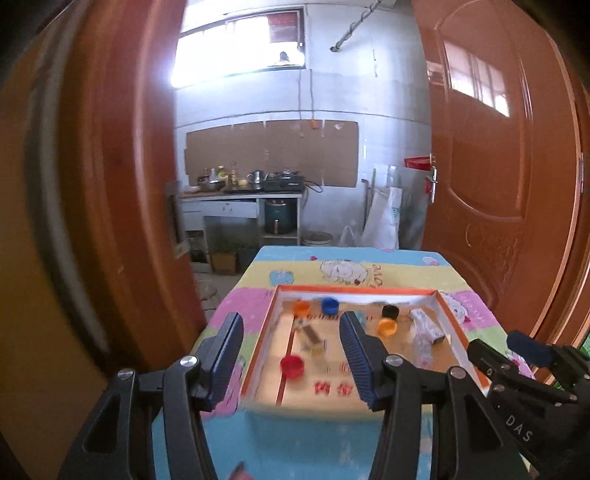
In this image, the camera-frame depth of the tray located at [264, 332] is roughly 29.7 cm.
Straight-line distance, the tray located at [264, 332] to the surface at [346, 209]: 199.8 cm.
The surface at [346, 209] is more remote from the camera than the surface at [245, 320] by 177.3 cm.
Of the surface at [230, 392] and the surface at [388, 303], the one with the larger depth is the surface at [388, 303].
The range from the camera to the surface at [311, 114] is 183.4 cm.
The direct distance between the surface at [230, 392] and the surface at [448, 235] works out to 101.4 cm.
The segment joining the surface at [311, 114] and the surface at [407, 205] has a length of 121.4 cm.
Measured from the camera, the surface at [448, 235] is 83.5 cm away.
